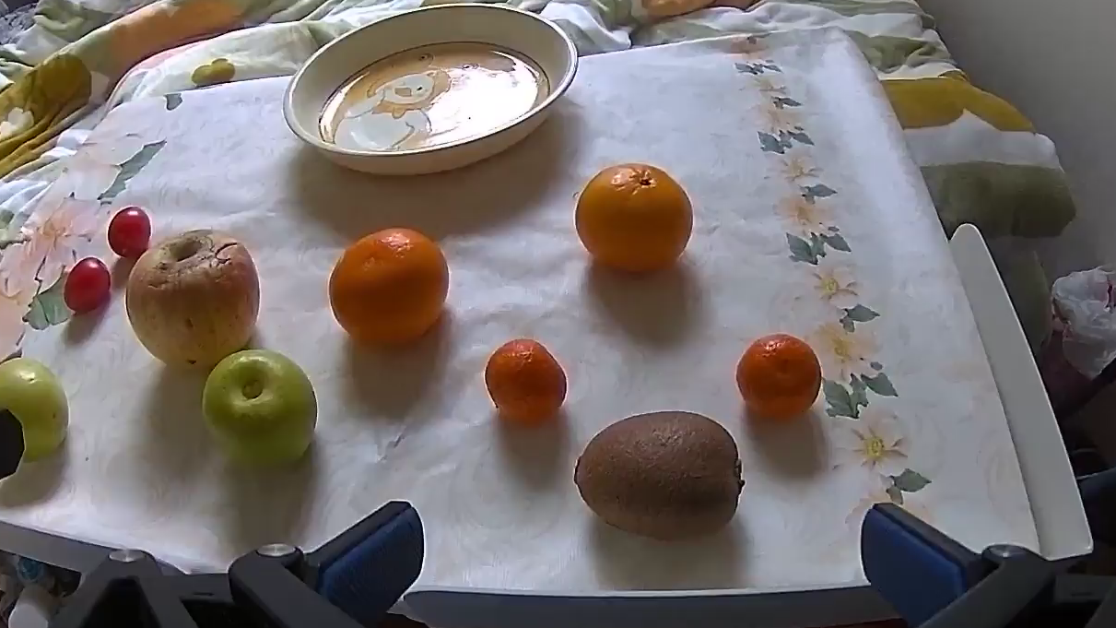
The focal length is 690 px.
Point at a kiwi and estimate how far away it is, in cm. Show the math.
Pixel: (661, 476)
Opposite edges: (578, 490), (739, 463)
Span in the image = sqrt((739 - 578)**2 + (490 - 463)**2) = 163 px
Actual span ~ 6.0 cm
Depth = focal length * actual span / span in the image = 690 * 6.0 / 163 = 25.4 cm
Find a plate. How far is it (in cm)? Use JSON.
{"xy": [430, 88], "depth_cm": 43.4}
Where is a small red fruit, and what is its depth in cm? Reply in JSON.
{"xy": [128, 234], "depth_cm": 32.9}
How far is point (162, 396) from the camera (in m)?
0.285
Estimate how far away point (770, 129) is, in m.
0.427
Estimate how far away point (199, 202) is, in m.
0.369
